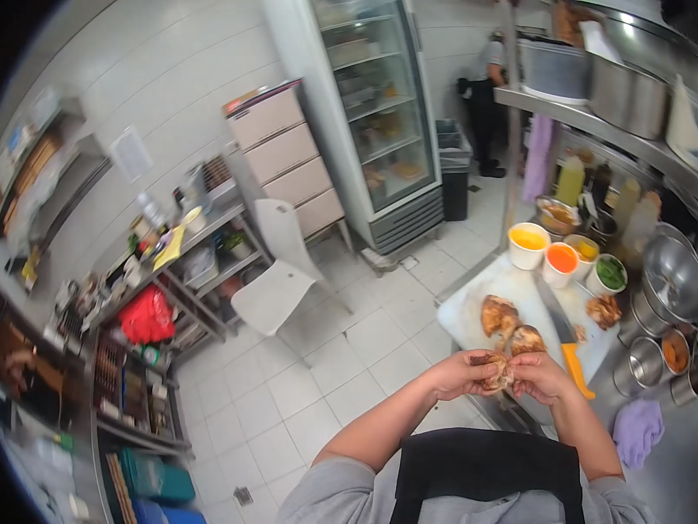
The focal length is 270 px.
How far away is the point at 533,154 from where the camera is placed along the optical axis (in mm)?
592

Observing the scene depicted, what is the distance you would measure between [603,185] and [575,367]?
541 millimetres

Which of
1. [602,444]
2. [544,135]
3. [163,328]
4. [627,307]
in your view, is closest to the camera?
[602,444]

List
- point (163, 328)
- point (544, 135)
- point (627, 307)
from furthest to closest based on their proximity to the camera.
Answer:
point (163, 328), point (544, 135), point (627, 307)

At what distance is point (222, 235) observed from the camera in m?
1.593

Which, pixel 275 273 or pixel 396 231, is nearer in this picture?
pixel 275 273

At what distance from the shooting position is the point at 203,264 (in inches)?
60.76

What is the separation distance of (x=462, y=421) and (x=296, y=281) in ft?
3.606

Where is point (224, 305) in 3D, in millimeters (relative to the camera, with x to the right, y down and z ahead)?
(-974, 327, 1922)

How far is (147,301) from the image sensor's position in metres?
1.323

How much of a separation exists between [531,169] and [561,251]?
297 millimetres

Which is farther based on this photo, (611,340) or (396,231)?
(396,231)

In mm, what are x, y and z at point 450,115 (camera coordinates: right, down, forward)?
(895, -1362, 2086)

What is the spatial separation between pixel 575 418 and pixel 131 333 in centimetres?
211.7

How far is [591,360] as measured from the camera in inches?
14.40

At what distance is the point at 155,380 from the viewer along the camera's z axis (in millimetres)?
1444

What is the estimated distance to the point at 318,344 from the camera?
1.619 m

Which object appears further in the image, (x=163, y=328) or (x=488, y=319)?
(x=163, y=328)

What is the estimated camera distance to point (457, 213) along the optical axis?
1.810m

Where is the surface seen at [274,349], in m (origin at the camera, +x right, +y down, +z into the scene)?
(-0.507, 0.577, 1.689)

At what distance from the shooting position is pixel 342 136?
1.143 m

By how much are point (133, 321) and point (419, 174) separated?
214.1cm

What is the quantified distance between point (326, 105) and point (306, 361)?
141.1 centimetres
